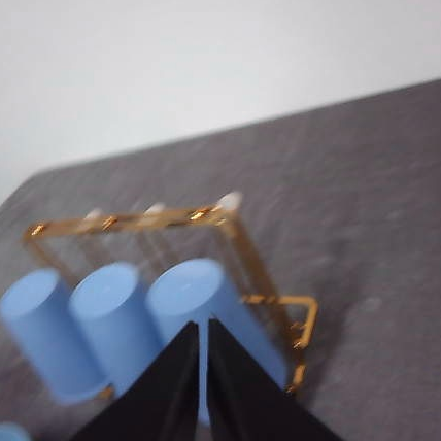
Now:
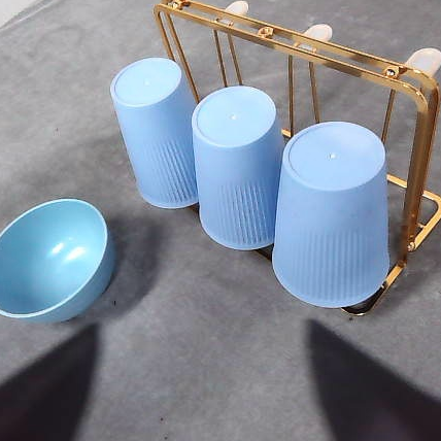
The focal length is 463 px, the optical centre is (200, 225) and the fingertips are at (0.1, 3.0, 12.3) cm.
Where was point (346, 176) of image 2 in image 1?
[199, 295]
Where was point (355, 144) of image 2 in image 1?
[200, 271]
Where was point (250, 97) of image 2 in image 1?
[113, 270]
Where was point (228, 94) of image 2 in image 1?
[96, 275]
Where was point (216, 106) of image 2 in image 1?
[89, 287]
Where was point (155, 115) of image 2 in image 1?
[43, 315]
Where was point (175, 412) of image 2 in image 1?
out of view
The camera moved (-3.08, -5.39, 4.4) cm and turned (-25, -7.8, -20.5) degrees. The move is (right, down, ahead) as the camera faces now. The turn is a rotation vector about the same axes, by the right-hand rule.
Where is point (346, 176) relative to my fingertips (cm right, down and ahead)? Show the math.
Match in image 1: (199, 295)
Lens distortion: small
Corrected for the turn = (199, 295) rotated by (25, 7.8, 20.5) degrees = (275, 99)
Shift in y = 99 - 176 = -77 px
Pixels from centre = 99 - 225 = -126 px
Depth = (focal length * move down - pixels from centre * move ahead) / shift = (463 * (-5.39) - (-126) * 4.4) / (-77) = (-2495.57 - (-554.4)) / (-77) = -1941.17 / (-77) = 25.2 cm
Right of the camera = (x - centre x) * depth / focal length = (346 - 200) * 25.2 / 463 = 7.9 cm
Down from the camera = (y - centre y) * depth / focal length = (176 - 225) * 25.2 / 463 = -2.7 cm
Offset = (right, down, depth) - fingertips = (7.9, -2.7, 25.2) - (0.1, 3.0, 12.3) = (7.8, -5.7, 12.9) cm
If I closed now, would that point be between the fingertips? no
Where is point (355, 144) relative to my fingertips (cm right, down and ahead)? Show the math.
Match in image 1: (200, 271)
Lens distortion: small
Corrected for the turn = (200, 271) rotated by (25, 7.8, 20.5) degrees = (285, 75)
Shift in x = 285 - 355 = -70 px
Pixels from centre = 285 - 200 = 85 px
Depth = (focal length * move right - pixels from centre * move ahead) / shift = (463 * (-3.08) - 85 * 4.4) / (-70) = (-1426.04 - 374) / (-70) = -1800.04 / (-70) = 25.7 cm
Right of the camera = (x - centre x) * depth / focal length = (355 - 200) * 25.7 / 463 = 8.6 cm
Down from the camera = (y - centre y) * depth / focal length = (144 - 225) * 25.7 / 463 = -4.5 cm
Offset = (right, down, depth) - fingertips = (8.6, -4.5, 25.7) - (0.1, 3.0, 12.3) = (8.5, -7.5, 13.4) cm
If I closed now, would that point be between the fingertips? no
